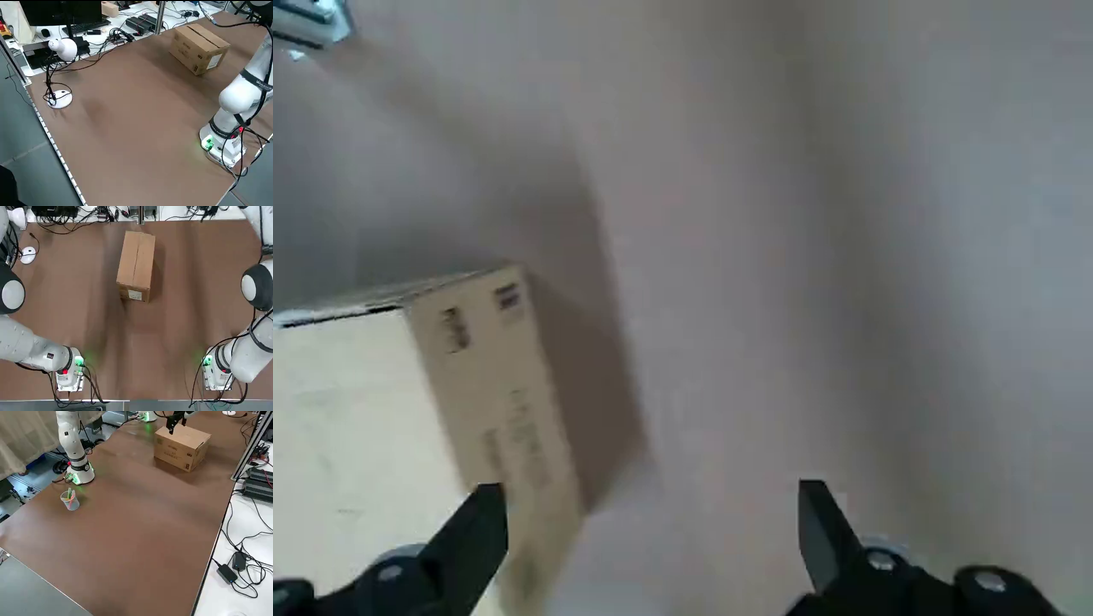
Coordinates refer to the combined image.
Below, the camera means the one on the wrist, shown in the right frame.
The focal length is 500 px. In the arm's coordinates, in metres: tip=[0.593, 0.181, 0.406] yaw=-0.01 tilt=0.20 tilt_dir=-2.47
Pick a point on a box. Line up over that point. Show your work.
Box: pixel (464, 386)
Spot straight below the gripper: (733, 274)
Error right in the picture ≈ -0.228 m
Error up in the picture ≈ -0.079 m
Picture right, in the arm's axes = (cos(yaw), sin(yaw)) = (cos(-0.01), sin(-0.01)) = (1.000, -0.010)
Picture up, in the arm's axes = (-sin(yaw), cos(yaw)) = (0.010, 1.000)
Move = error right × picture right + error up × picture up = -0.228 × (1.000, -0.010) + (-0.079) × (0.010, 1.000) = (-0.229, -0.077) m
New position = tip + move = (0.593, 0.181) + (-0.229, -0.077) = (0.364, 0.104) m
Length of the move = √((-0.229)² + (-0.077)²) = 0.242 m
Lined up to begin with (within 0.02 m)? 0.242 ≥ 0.02, so no
